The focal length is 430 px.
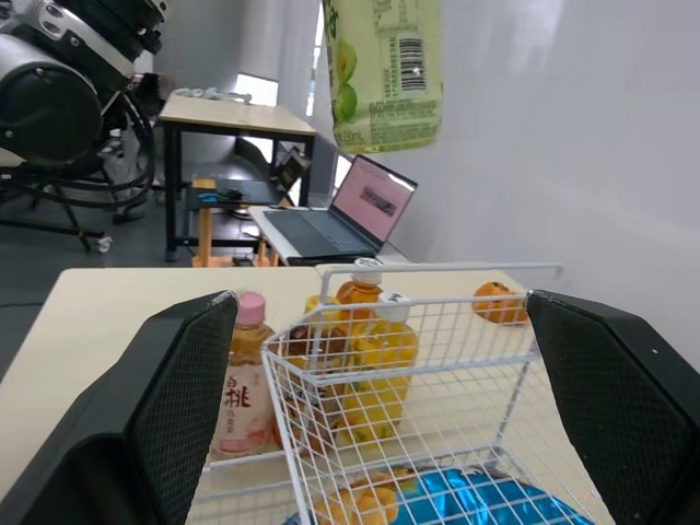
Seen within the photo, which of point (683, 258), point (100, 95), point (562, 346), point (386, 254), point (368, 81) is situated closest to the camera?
point (562, 346)

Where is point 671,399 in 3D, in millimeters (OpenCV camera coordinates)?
(45, 19, 61)

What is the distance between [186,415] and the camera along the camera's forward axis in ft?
0.24

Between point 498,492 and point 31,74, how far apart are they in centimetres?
37.6

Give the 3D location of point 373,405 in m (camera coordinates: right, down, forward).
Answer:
(0.019, 0.128, 0.399)

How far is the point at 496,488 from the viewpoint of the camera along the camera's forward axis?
29.3 cm

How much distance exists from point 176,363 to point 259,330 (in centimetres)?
29.5

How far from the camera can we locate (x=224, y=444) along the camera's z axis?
0.38 m

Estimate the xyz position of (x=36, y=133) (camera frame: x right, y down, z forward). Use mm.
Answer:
(-173, -73, 231)

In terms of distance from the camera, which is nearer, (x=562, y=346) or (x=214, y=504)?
(x=562, y=346)

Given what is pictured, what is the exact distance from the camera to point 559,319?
90 mm

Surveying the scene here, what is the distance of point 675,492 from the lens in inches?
2.39

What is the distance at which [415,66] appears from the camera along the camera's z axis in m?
0.18

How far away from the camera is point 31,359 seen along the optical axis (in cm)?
46.9

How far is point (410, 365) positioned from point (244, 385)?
149mm

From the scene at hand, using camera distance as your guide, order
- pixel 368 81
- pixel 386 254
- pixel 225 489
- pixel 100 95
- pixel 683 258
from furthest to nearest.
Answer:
pixel 386 254
pixel 683 258
pixel 225 489
pixel 100 95
pixel 368 81

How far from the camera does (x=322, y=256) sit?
3.509ft

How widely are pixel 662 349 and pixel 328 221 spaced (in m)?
1.25

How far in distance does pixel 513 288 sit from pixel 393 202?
482 millimetres

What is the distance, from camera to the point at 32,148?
233 mm

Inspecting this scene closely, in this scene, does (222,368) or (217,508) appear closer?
(222,368)

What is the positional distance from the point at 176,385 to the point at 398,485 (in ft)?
0.85

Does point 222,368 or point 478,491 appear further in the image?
point 478,491
